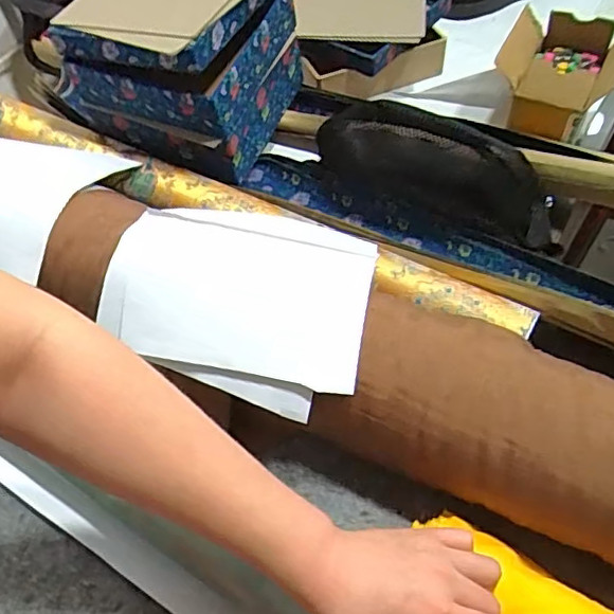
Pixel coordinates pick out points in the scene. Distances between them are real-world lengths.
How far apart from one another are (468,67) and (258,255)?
53.3 cm

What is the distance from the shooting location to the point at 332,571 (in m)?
0.381

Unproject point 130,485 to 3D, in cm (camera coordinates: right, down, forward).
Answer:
(-10.2, 10.4, 35.1)

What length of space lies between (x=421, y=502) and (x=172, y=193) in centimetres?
41.1

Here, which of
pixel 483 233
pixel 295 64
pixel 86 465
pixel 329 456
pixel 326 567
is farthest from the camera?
pixel 295 64

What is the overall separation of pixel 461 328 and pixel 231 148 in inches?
13.32

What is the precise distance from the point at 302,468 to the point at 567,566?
0.728ft

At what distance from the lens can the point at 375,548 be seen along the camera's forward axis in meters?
0.400

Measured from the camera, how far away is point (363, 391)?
1.505 feet

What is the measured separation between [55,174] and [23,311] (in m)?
0.425

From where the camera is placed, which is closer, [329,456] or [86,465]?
[86,465]

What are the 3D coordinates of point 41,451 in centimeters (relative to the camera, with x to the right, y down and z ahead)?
(-15.0, 8.2, 34.3)

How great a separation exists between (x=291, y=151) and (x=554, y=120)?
31.0cm

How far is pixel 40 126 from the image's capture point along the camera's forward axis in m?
0.745

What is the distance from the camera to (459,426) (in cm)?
43.6

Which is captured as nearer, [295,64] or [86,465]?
[86,465]

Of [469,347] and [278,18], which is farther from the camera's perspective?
[278,18]

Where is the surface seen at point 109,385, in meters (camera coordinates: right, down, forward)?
(-0.111, 0.044, 0.340)

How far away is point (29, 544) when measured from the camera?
1.676 ft

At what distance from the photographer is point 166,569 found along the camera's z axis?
467 millimetres

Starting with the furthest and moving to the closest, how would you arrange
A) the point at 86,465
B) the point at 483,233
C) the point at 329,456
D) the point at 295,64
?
the point at 295,64, the point at 483,233, the point at 329,456, the point at 86,465

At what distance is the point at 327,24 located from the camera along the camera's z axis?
1038mm

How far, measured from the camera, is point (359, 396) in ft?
1.506
